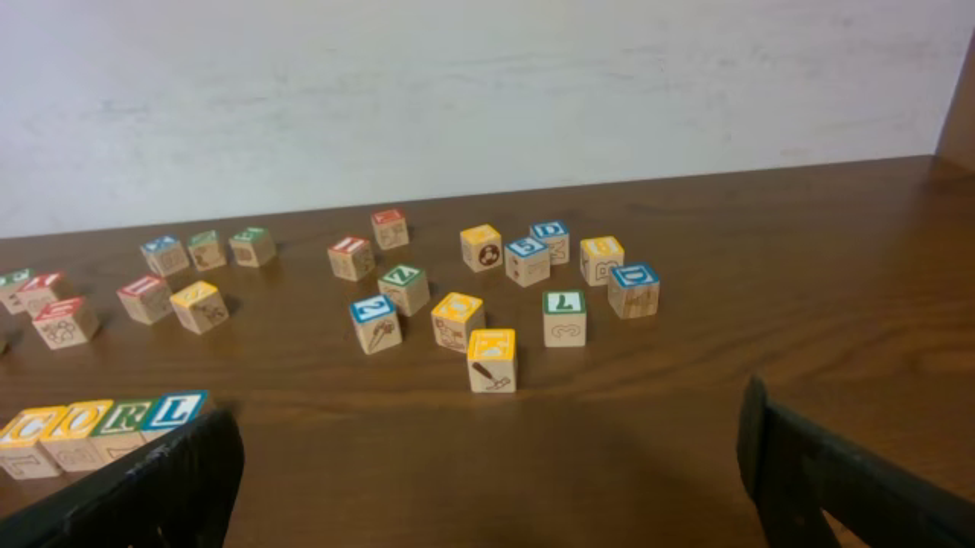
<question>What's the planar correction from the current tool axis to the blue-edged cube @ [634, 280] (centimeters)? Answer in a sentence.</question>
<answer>To line the gripper up with the blue-edged cube @ [634, 280] in its own frame, it should move 11.4 cm to the right and 9.1 cm down.</answer>
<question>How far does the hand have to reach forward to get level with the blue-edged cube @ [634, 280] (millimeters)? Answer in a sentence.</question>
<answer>Projected onto the approach axis, the distance from the fingertips to the blue-edged cube @ [634, 280] comes to 268 mm.</answer>
